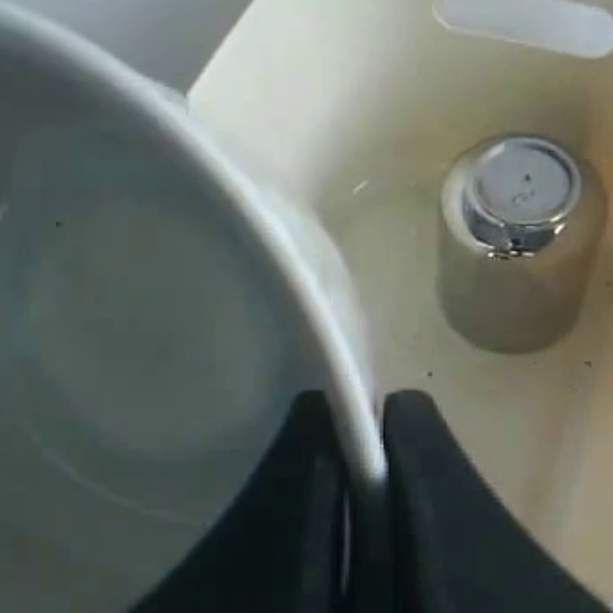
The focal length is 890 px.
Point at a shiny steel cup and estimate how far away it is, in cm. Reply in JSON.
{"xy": [523, 205], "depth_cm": 33.6}
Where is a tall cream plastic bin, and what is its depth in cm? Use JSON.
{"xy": [349, 87], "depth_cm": 39.5}
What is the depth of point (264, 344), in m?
0.14
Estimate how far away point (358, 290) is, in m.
0.41
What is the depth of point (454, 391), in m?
0.38
